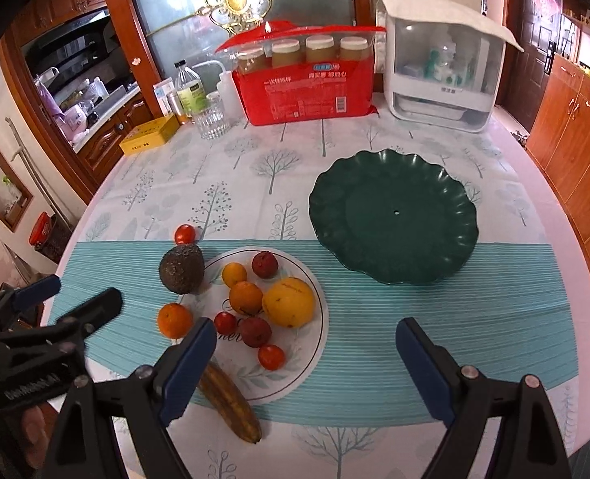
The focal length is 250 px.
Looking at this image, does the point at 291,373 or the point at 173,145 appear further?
the point at 173,145

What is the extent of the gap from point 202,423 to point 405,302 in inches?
11.00

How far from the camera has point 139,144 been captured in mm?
591

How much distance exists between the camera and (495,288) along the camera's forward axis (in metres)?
0.245

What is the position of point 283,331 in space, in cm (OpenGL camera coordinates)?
(-1.3, -10.4, -27.0)

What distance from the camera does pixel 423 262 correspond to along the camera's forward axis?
0.898 ft

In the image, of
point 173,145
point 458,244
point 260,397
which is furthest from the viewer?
point 173,145

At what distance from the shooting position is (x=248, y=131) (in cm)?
53.4

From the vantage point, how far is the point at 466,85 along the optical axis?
34.8 centimetres

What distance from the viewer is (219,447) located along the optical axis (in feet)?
0.642

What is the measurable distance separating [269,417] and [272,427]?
0.040 feet

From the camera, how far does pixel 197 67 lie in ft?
1.725

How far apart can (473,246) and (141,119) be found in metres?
2.052

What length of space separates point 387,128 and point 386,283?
37.1 cm

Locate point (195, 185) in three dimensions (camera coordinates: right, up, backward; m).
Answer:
(-0.192, 0.105, -0.447)

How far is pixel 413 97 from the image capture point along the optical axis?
425mm

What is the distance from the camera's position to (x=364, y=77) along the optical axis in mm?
420

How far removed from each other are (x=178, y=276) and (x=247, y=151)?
12.06 inches

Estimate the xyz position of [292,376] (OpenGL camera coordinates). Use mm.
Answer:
(-4, -146, -238)

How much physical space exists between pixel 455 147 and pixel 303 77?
34.0 cm

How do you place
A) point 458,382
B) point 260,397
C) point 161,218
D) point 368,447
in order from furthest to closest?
point 161,218, point 260,397, point 368,447, point 458,382

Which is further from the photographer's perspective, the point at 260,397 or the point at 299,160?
the point at 299,160

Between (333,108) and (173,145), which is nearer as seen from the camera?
(333,108)
